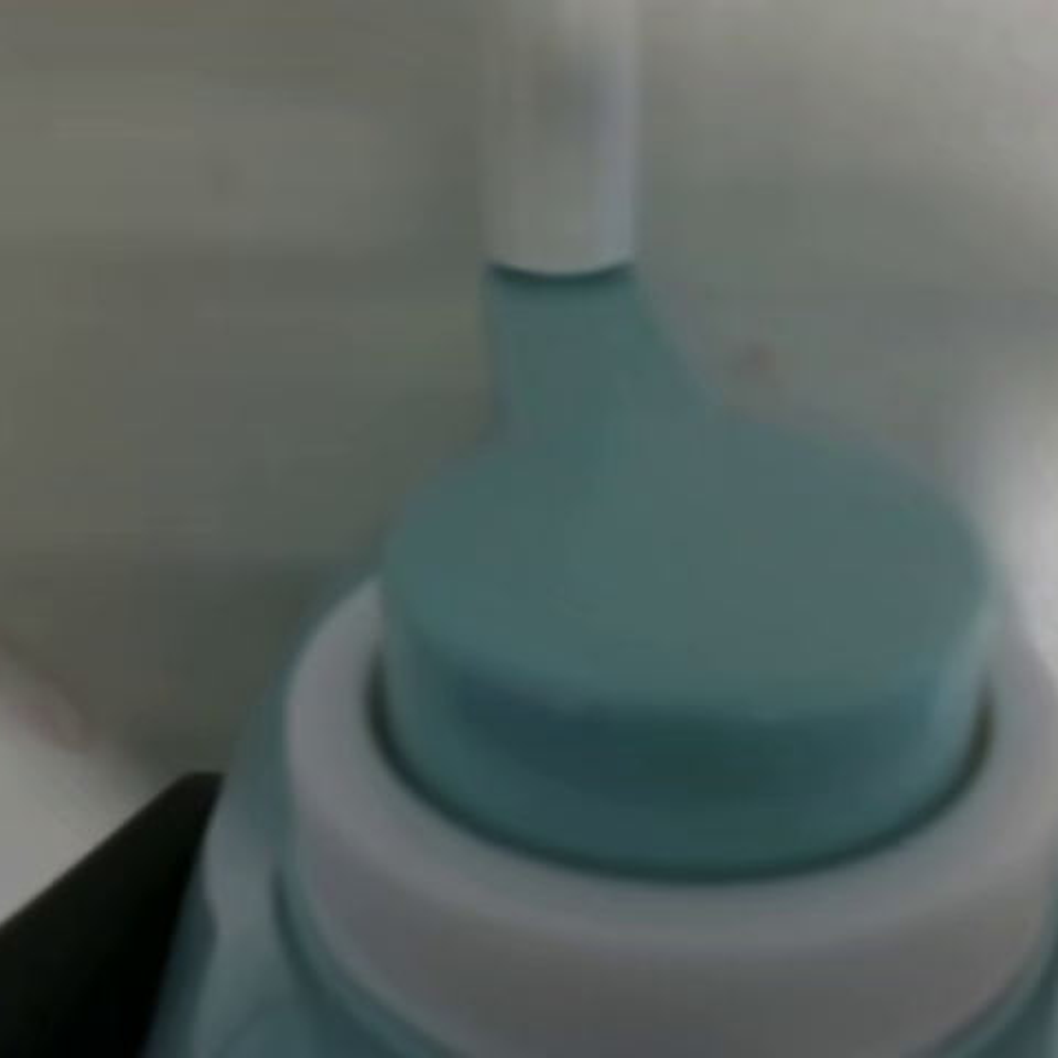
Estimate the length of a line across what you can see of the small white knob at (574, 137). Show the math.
Actual size ≈ 1.2 cm
Endpoints: (484, 136), (638, 138)
Size in the image = √((638 - 484)² + (138 - 136)²) = 154 px
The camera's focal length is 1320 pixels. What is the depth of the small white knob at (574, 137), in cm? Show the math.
Distance from the camera = focal length · actual size / size in the image = 1320 · 1.2 / 154 = 10.3 cm
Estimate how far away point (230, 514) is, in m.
0.122
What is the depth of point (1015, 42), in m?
0.101
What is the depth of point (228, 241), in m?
0.110
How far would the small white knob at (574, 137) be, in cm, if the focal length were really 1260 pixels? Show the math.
Distance from the camera = focal length · actual size / size in the image = 1260 · 1.2 / 154 = 9.8 cm
